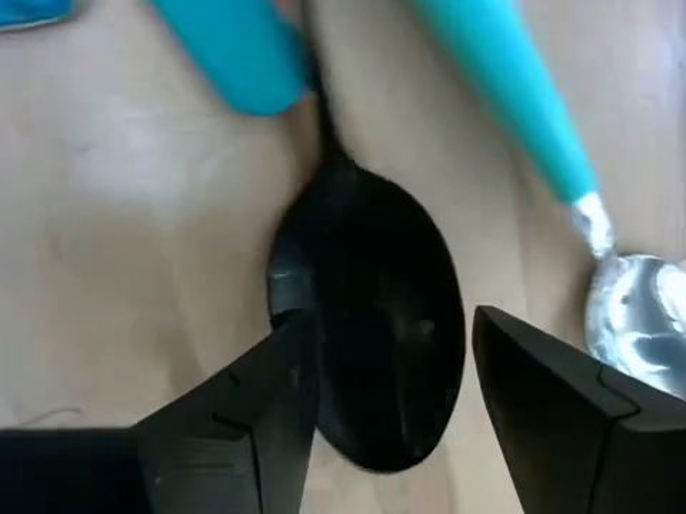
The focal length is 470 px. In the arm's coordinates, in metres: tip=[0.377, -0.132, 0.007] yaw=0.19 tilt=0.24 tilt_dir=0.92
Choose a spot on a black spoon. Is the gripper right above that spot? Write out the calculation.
Black spoon: at (380, 336)
Spot straight below the gripper: (407, 332)
Offset right in the picture ~ -0.006 m
Offset up in the picture ~ -0.001 m
Picture right, in the arm's axes = (cos(yaw), sin(yaw)) = (cos(0.19), sin(0.19)) = (0.982, 0.189)
Picture up, in the arm's axes = (-sin(yaw), cos(yaw)) = (-0.189, 0.982)
Move = offset right * picture right + offset up * picture up = -0.006 * (0.982, 0.189) + (-0.001) * (-0.189, 0.982) = (-0.006, -0.002) m
Target = tip + move = (0.377, -0.132) + (-0.006, -0.002) = (0.371, -0.134) m
Distance to move = sqrt((-0.006)**2 + (-0.002)**2) = 0.006 m
Lined up (within 0.02 m)? 0.006 < 0.02, so yes
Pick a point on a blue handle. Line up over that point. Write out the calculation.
Blue handle: at (230, 52)
Spot straight below the gripper: (407, 332)
Offset right in the picture ~ -0.038 m
Offset up in the picture ~ 0.061 m
Picture right, in the arm's axes = (cos(yaw), sin(yaw)) = (cos(0.19), sin(0.19)) = (0.982, 0.189)
Picture up, in the arm's axes = (-sin(yaw), cos(yaw)) = (-0.189, 0.982)
Move = offset right * picture right + offset up * picture up = -0.038 * (0.982, 0.189) + 0.061 * (-0.189, 0.982) = (-0.049, 0.053) m
Target = tip + move = (0.377, -0.132) + (-0.049, 0.053) = (0.328, -0.079) m
Distance to move = sqrt((-0.049)**2 + 0.053**2) = 0.072 m
Already lined up (within 0.02 m)? 0.072 >= 0.02, so no
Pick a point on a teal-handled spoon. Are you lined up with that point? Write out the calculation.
Teal-handled spoon: at (553, 143)
Spot straight below the gripper: (407, 332)
Offset right in the picture ~ 0.038 m
Offset up in the picture ~ 0.044 m
Picture right, in the arm's axes = (cos(yaw), sin(yaw)) = (cos(0.19), sin(0.19)) = (0.982, 0.189)
Picture up, in the arm's axes = (-sin(yaw), cos(yaw)) = (-0.189, 0.982)
Move = offset right * picture right + offset up * picture up = 0.038 * (0.982, 0.189) + 0.044 * (-0.189, 0.982) = (0.029, 0.050) m
Target = tip + move = (0.377, -0.132) + (0.029, 0.050) = (0.406, -0.082) m
Distance to move = sqrt(0.029**2 + 0.050**2) = 0.058 m
Lined up (within 0.02 m)? 0.058 >= 0.02, so no
